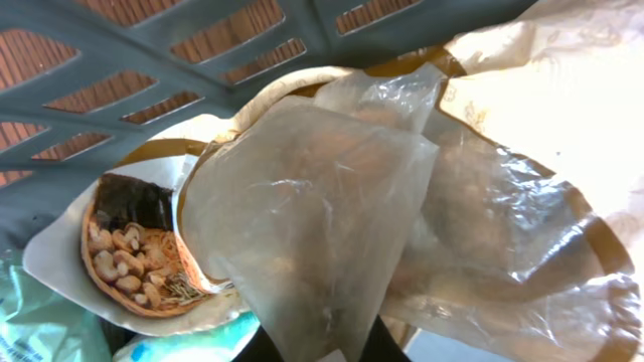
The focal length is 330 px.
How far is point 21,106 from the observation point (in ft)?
0.25

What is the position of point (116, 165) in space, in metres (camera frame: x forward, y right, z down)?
(0.131, -0.084, -0.007)

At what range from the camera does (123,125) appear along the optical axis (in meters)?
0.11

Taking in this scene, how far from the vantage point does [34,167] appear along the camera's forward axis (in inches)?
4.57

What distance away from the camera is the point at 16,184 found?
0.13 metres

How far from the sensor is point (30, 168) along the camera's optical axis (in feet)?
0.38

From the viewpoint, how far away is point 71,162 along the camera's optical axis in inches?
4.80

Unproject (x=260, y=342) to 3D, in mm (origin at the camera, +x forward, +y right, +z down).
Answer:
(60, -12, 30)

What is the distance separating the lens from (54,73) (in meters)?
0.07

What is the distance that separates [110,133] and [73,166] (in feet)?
0.10

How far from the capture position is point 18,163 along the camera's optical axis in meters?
0.11

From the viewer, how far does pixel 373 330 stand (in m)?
0.07

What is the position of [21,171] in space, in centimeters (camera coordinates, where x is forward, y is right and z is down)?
(11.5, -10.8, -0.4)
